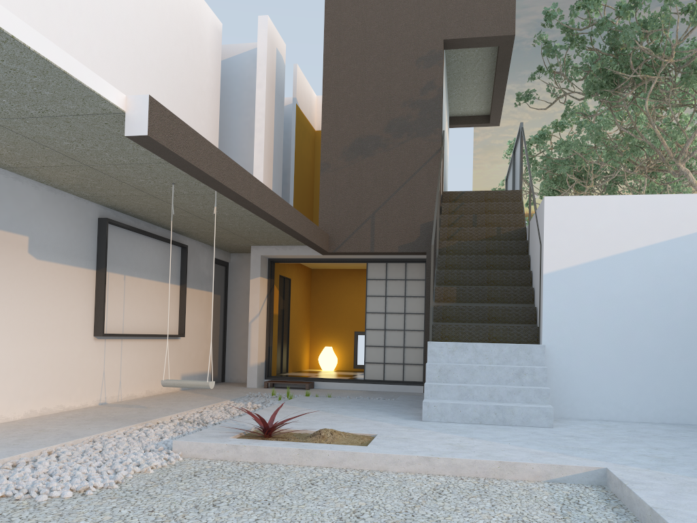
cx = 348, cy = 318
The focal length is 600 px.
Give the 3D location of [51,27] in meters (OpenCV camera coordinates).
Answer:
(-2.83, -2.77, 5.72)

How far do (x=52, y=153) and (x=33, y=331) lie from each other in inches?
69.9

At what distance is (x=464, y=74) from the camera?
1003cm

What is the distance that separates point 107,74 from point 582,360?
5.92 meters

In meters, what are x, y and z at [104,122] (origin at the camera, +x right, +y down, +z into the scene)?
(-1.60, -1.28, 3.95)

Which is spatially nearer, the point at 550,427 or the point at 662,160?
the point at 550,427

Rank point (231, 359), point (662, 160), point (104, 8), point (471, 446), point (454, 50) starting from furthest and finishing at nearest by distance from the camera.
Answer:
point (231, 359) > point (454, 50) > point (662, 160) > point (104, 8) > point (471, 446)

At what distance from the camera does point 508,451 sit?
4.16 metres

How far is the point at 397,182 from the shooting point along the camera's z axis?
8.59 m

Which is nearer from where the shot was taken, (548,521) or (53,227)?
(548,521)

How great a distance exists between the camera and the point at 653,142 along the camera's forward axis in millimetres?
8897

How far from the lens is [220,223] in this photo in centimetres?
743

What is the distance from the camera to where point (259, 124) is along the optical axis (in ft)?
30.7

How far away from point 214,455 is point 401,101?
6.25 meters

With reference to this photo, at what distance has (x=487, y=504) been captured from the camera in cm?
320

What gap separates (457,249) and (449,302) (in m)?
1.03

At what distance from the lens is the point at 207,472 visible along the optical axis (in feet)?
12.3

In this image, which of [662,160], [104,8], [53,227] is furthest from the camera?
[662,160]

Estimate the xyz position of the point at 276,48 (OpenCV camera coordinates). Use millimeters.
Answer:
(-1175, -4421, 9832)

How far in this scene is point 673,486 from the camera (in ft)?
10.6

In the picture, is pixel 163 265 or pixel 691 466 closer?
pixel 691 466

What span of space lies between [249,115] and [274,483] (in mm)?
8141

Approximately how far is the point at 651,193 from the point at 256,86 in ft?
29.3
